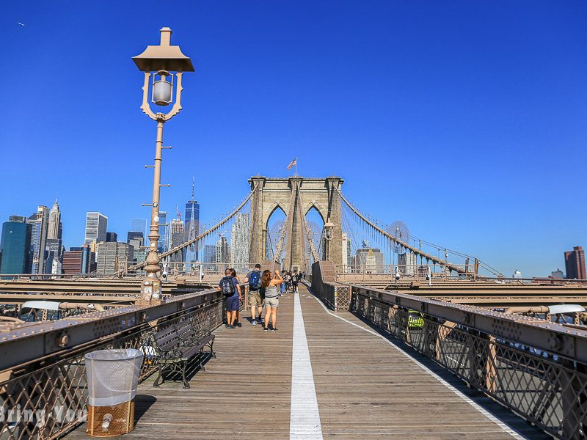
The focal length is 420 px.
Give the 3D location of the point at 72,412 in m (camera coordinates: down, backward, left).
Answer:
(1.73, -3.82, 1.98)

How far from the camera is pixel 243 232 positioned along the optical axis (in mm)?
58329

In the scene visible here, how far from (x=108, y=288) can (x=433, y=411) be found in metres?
11.6

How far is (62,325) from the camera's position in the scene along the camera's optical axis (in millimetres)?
3676

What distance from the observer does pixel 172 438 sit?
11.7 ft

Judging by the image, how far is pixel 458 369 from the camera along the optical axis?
5.58 metres

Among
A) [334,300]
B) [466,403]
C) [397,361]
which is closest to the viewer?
[466,403]

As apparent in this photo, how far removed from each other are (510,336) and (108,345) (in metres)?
4.14

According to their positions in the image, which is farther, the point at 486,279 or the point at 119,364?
the point at 486,279

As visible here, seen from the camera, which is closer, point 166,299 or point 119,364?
point 119,364

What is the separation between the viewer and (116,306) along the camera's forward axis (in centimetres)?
811

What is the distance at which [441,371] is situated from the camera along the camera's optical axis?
5922 millimetres

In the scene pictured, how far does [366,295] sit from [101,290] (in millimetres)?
8048

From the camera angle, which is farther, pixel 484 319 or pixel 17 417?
pixel 484 319

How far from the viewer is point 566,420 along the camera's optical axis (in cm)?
338

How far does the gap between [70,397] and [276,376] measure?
8.63 ft

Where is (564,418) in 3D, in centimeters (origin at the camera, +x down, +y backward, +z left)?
(160, -340, -219)

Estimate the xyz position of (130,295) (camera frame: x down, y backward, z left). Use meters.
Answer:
(2.11, -11.80, 4.51)

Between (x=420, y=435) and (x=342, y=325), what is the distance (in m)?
7.40

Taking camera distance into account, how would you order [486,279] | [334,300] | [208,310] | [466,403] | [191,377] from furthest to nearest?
1. [486,279]
2. [334,300]
3. [208,310]
4. [191,377]
5. [466,403]

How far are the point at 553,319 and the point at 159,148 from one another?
1081 cm

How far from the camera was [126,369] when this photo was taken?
3.53 meters

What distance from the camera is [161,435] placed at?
3622 mm
